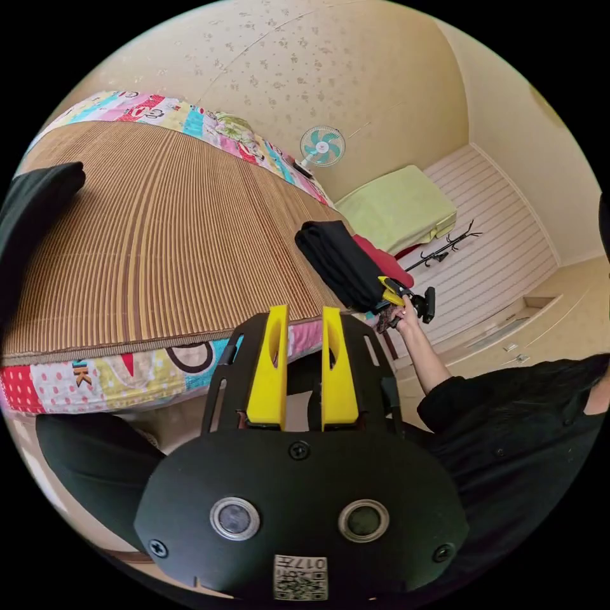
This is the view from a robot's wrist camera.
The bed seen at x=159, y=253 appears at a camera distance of 9.3 inches.
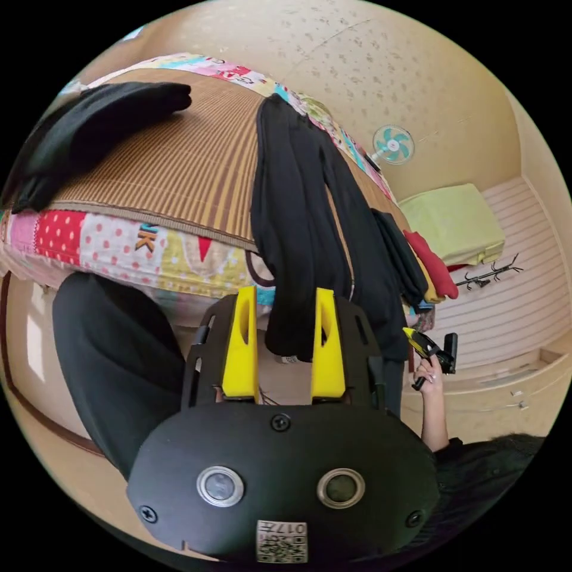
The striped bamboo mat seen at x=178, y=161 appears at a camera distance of 7.1 inches.
